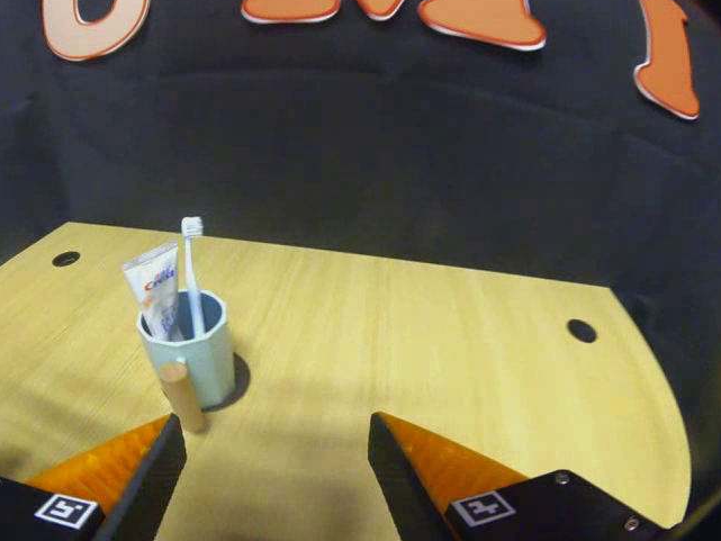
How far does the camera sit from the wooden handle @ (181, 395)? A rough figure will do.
Around 23 centimetres.

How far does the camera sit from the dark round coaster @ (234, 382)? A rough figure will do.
Around 31 centimetres.

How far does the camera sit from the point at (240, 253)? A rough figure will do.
Around 54 centimetres.

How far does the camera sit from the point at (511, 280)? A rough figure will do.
Around 53 centimetres.

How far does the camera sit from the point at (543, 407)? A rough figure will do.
Around 33 centimetres.

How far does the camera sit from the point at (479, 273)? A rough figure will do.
Around 54 centimetres.

